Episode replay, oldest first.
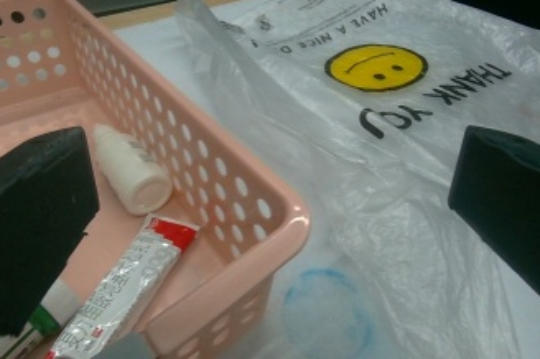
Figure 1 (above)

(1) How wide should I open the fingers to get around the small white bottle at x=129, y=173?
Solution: roughly 2.9 cm
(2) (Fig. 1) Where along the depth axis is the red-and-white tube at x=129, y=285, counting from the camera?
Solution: roughly 17.3 cm
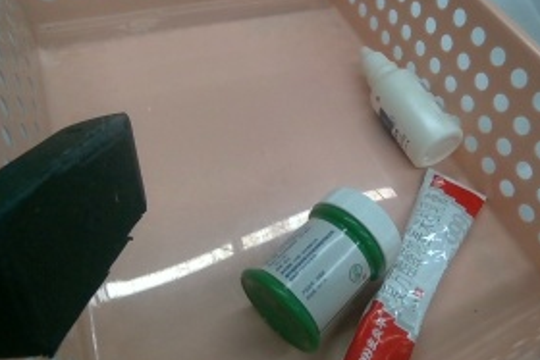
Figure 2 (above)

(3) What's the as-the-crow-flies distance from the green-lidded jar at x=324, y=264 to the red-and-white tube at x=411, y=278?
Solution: roughly 4.5 cm
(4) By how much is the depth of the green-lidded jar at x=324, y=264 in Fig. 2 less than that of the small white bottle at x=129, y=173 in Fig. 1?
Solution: 5.3 cm
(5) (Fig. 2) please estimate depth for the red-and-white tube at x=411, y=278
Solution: roughly 17.8 cm
